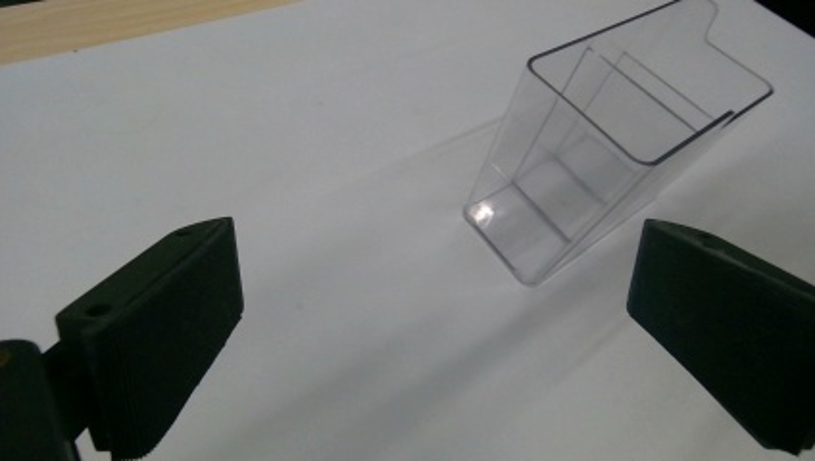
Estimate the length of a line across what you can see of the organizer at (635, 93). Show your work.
Physical size ≈ 15.6 cm
Opposite edges: (469, 221), (708, 41)
Apparent size = √((708 − 469)² + (221 − 41)²) = 299 px
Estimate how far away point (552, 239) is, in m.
0.191
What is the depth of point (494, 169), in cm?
20.1
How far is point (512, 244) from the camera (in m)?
0.218
